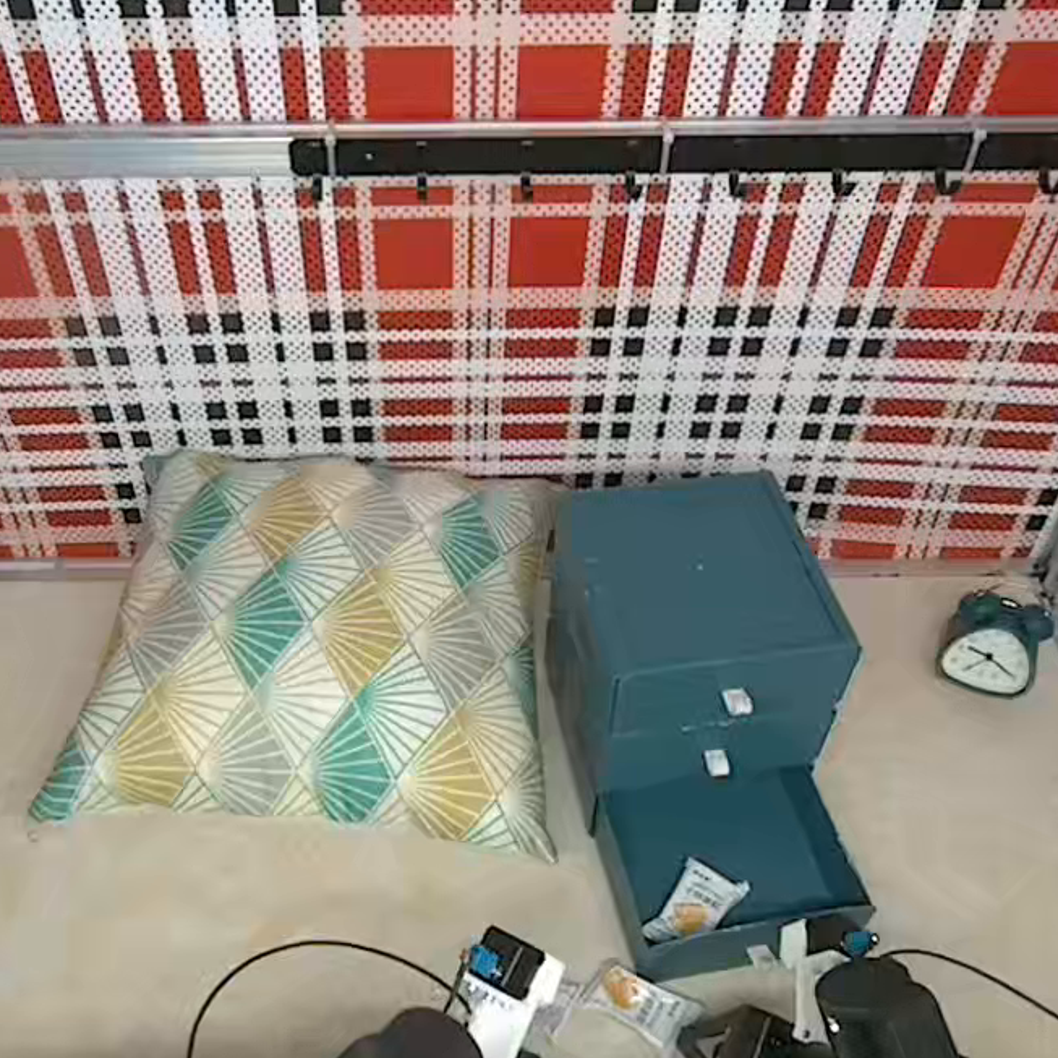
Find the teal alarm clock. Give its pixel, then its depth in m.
(992, 642), 1.098 m
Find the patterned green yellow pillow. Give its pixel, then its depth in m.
(308, 642), 0.962 m
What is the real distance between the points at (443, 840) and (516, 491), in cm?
36.9
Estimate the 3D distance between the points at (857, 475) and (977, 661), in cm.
23.4
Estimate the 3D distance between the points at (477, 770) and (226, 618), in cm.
24.3
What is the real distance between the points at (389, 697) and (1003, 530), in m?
0.726
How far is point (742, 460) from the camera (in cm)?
121.7
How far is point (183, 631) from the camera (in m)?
0.976
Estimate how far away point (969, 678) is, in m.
1.115
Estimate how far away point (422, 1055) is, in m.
0.584
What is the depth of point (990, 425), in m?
1.160
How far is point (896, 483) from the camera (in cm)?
123.2
